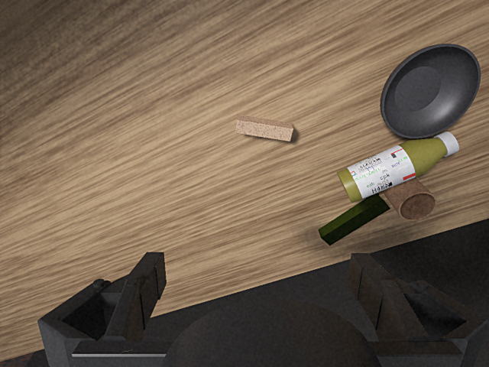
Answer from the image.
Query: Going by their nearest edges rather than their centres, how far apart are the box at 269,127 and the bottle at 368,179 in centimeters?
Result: 8.7 cm.
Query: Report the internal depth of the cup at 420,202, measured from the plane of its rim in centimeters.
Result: 4.6 cm.
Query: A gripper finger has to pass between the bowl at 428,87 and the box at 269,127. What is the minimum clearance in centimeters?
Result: 10.6 cm.
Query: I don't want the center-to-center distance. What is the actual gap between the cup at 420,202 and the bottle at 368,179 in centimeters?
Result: 1.0 cm.
